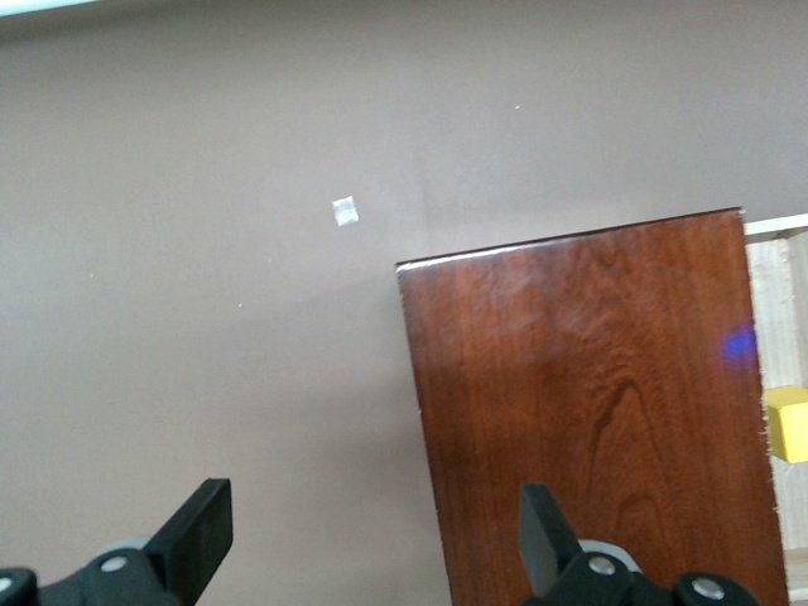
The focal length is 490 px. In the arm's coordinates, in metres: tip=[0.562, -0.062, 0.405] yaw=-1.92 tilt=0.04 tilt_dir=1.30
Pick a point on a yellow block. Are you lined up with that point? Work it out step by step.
Yellow block: at (787, 403)
Going straight down, the gripper lands at: (414, 329)
Offset right in the image ≈ 0.321 m
Offset up in the image ≈ -0.048 m
Image right, in the arm's axes = (cos(yaw), sin(yaw)) = (cos(-1.92), sin(-1.92)) = (-0.342, -0.940)
Image up, in the arm's axes = (-sin(yaw), cos(yaw)) = (0.940, -0.342)
Move = offset right × image right + offset up × image up = 0.321 × (-0.342, -0.940) + (-0.048) × (0.940, -0.342) = (-0.155, -0.285) m
Target = tip + move = (0.562, -0.062) + (-0.155, -0.285) = (0.407, -0.347) m
Distance to move = √((-0.155)² + (-0.285)²) = 0.324 m
Lined up (within 0.02 m)? 0.324 ≥ 0.02, so no
